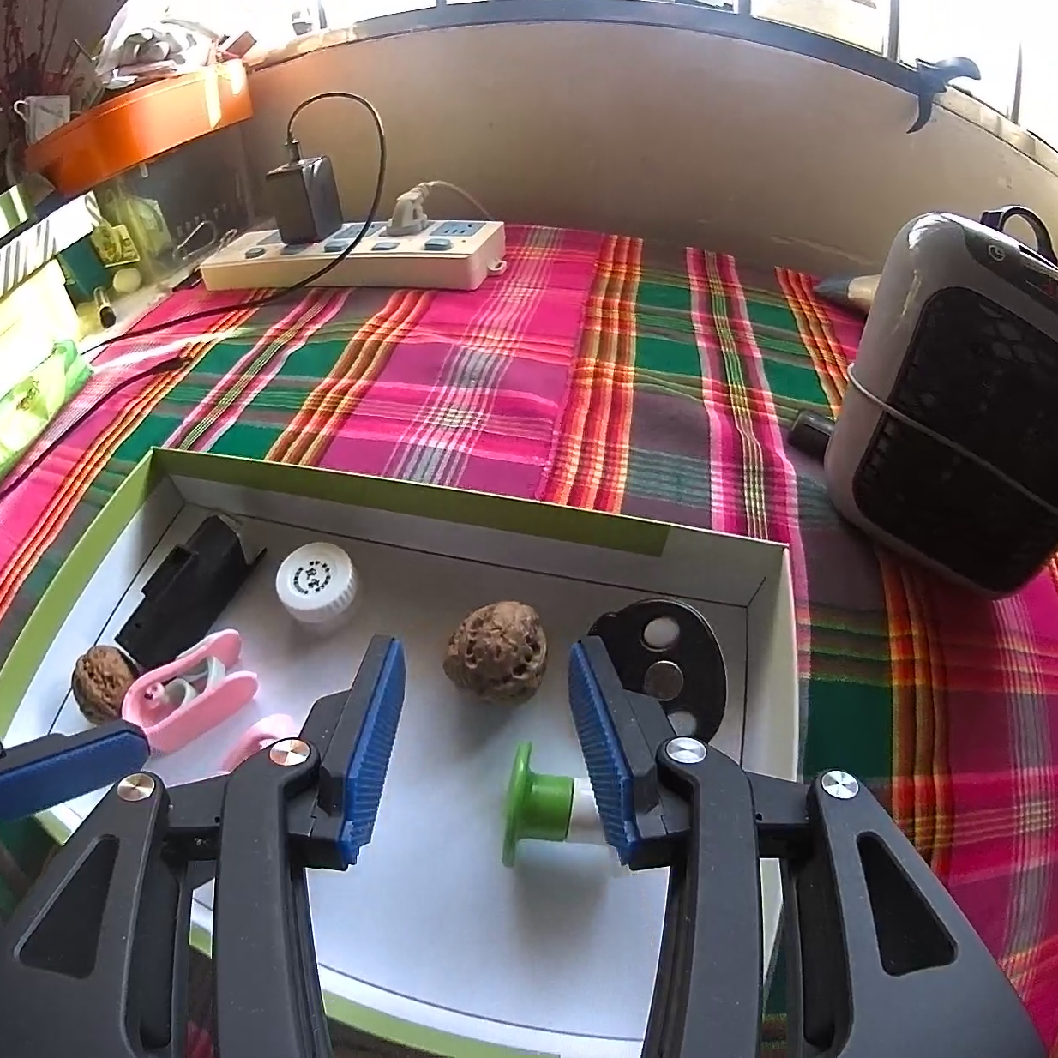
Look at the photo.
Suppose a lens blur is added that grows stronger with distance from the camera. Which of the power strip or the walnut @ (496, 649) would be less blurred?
The walnut.
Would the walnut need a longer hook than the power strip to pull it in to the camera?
No.
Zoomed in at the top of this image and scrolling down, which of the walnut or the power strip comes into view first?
The power strip.
